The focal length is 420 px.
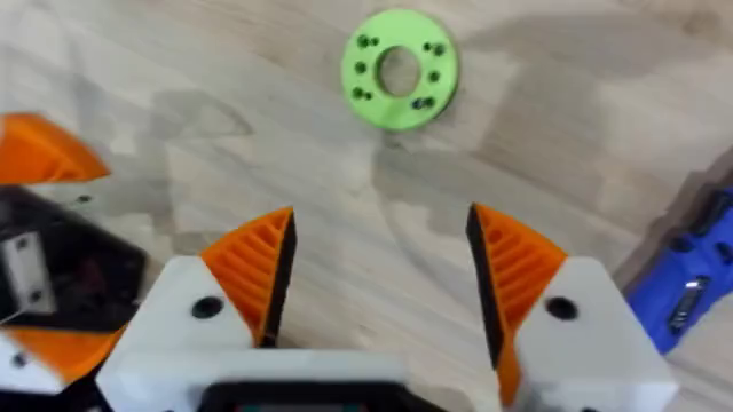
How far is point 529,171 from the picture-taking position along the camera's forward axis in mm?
338

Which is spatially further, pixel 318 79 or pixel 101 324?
pixel 318 79

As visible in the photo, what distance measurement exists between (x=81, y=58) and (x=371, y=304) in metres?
0.368

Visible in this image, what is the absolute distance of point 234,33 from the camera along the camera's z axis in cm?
36.2

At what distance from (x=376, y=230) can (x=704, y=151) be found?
26.1 centimetres

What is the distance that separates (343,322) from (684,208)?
31.1 cm

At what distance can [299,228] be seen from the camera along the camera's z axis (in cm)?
40.3

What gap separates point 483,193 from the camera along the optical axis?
13.86 inches

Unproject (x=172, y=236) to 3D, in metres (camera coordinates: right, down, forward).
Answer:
(-0.210, 0.038, 0.440)

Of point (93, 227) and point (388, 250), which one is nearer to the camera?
point (388, 250)

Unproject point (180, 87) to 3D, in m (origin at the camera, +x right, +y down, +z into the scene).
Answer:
(-0.178, -0.105, 0.389)

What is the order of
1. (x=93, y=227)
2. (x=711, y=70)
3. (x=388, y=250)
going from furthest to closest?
1. (x=93, y=227)
2. (x=388, y=250)
3. (x=711, y=70)

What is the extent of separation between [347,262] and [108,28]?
0.313m

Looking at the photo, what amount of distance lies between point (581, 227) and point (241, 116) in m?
0.310

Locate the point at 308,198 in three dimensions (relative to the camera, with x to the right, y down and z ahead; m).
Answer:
(-0.059, -0.001, 0.391)

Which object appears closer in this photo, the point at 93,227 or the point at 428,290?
the point at 428,290

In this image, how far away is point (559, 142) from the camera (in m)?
0.327

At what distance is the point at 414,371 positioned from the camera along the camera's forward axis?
16.65 inches

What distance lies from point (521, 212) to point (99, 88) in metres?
0.413

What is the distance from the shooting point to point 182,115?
15.58 inches

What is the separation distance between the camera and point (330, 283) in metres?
0.413

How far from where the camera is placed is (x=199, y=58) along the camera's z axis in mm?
376

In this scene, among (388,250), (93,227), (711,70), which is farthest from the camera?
(93,227)
